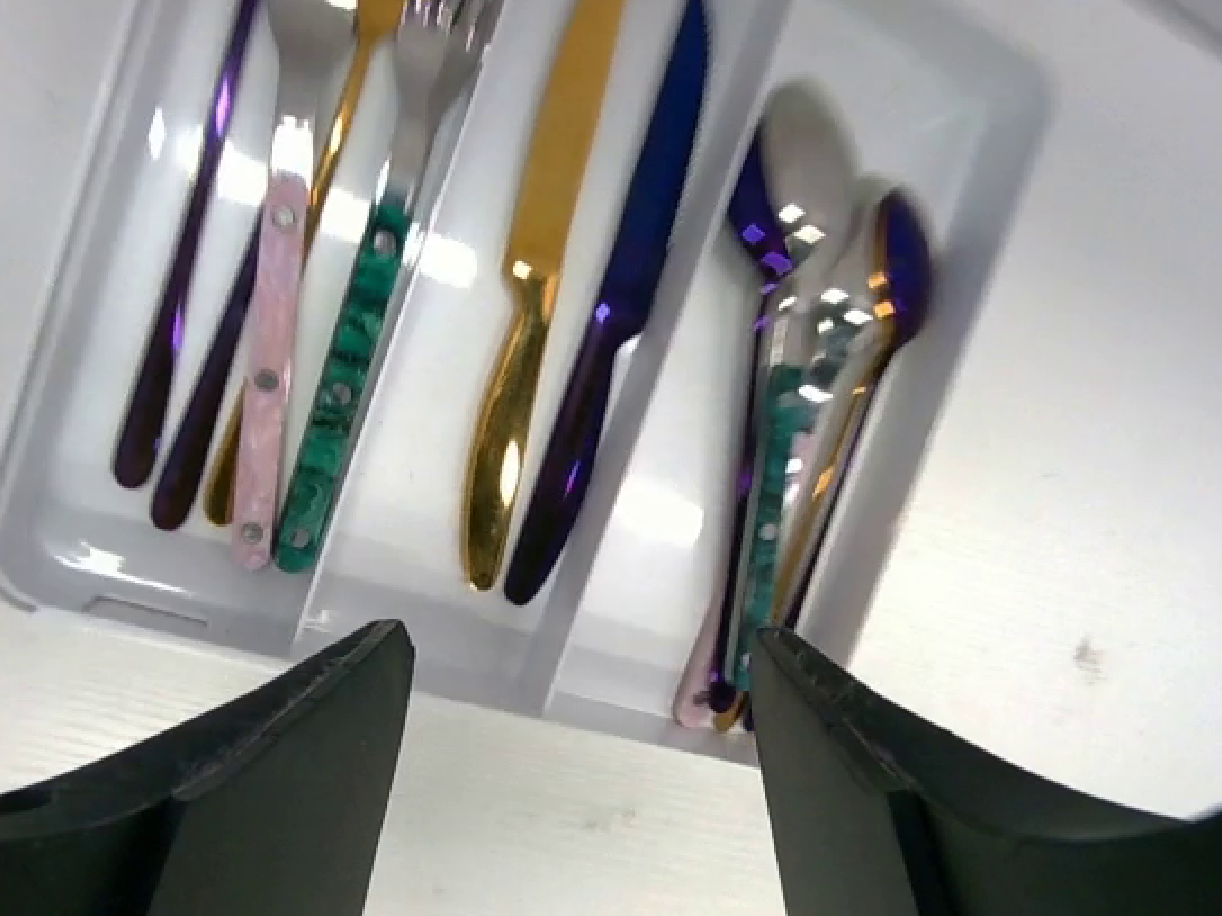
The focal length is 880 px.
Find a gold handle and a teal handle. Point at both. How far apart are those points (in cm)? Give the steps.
Gold handle: at (498, 444), depth ≈ 28.6 cm
Teal handle: at (358, 349), depth ≈ 26.2 cm
Difference in the image plane ≈ 4.6 cm
Depth difference = 28.6 - 26.2 = 2.4 cm
Distance = √(difference in the image plane² + depth difference²) = √(4.6² + 2.4²) = 5.2 cm
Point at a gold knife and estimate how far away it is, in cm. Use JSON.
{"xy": [563, 133], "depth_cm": 27.3}
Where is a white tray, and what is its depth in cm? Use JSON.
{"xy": [944, 106], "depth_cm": 32.1}
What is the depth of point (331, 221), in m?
0.259
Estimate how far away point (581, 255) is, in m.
0.289
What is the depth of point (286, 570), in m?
0.272
